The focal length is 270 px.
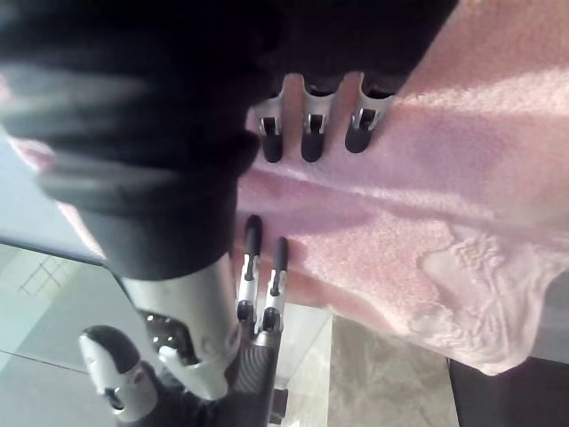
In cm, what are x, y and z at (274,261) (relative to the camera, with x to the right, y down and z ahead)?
(-0.2, 2.6, 18.4)

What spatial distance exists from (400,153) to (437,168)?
0.084 ft

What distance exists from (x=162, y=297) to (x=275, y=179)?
0.107 meters

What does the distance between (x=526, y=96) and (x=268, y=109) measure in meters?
0.140

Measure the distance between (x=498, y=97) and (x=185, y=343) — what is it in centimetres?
19.3

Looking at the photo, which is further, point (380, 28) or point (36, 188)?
point (36, 188)

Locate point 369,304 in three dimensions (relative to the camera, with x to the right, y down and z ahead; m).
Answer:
(0.074, 0.066, 0.216)

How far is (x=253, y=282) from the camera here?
15.6cm

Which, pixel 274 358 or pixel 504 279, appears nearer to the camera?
pixel 274 358

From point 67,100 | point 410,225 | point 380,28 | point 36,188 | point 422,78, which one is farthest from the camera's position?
point 36,188

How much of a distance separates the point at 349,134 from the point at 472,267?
5.85 inches

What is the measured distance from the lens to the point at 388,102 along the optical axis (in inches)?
4.62

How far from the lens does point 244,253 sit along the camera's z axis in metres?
0.175

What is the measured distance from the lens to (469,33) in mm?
129

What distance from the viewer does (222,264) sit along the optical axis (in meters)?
0.075

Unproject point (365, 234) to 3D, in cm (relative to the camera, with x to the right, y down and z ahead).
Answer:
(6.0, 0.8, 18.4)

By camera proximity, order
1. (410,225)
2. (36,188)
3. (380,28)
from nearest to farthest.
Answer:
(380,28)
(410,225)
(36,188)

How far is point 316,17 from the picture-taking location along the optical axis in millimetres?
62

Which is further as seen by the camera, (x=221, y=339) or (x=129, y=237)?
(x=221, y=339)

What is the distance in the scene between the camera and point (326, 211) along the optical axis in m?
0.176

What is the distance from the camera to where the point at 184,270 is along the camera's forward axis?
0.069 meters

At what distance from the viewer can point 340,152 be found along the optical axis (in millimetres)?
152

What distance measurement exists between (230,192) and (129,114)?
0.084 feet
